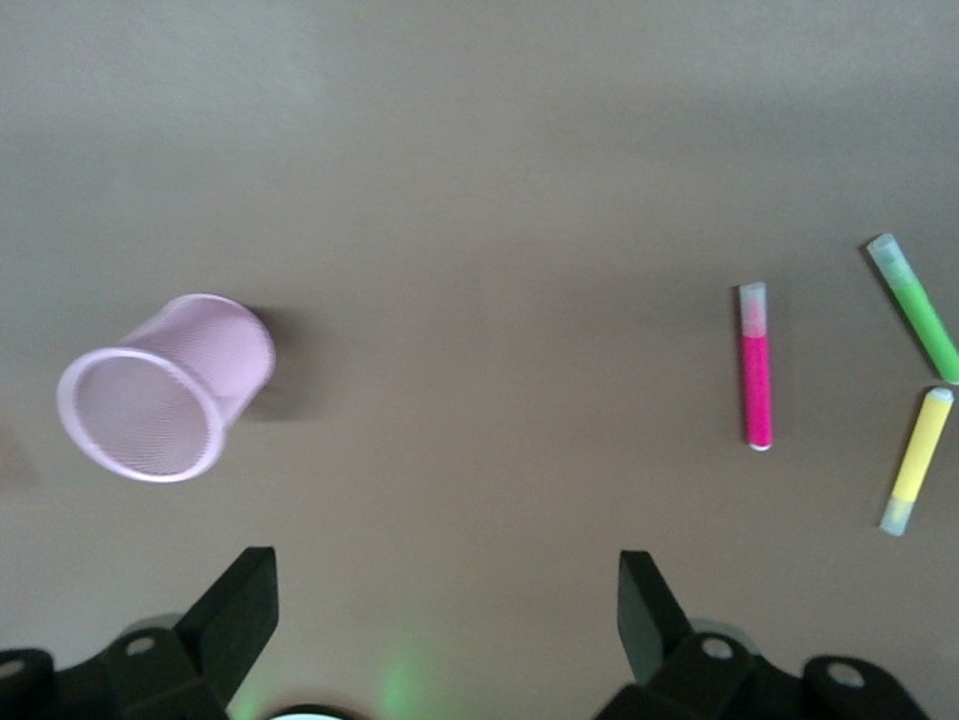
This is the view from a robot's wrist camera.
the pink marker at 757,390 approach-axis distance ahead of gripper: 0.247 m
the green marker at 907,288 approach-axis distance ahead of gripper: 0.220 m
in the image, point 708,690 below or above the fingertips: Below
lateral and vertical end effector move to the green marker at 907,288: Right 0.285 m, up 0.094 m
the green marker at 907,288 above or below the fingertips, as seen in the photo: Above
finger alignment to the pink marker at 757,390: Right 0.203 m, up 0.024 m
